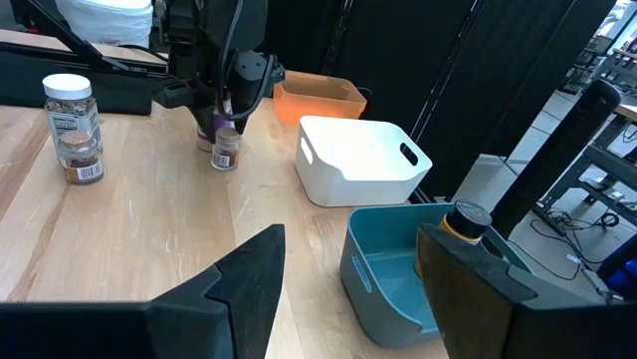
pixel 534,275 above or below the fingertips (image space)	Below
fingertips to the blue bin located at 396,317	21.4 cm
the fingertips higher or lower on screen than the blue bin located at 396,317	Higher
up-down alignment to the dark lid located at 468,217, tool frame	10.8 cm down
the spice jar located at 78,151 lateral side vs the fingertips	Left
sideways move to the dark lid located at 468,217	15.2 cm to the right
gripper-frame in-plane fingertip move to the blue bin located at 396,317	5.6 cm to the right, then 16.0 cm down
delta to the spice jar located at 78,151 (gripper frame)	29.1 cm to the left, then 4.1 cm down, then 25.9 cm forward
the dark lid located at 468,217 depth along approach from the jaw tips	22.5 cm
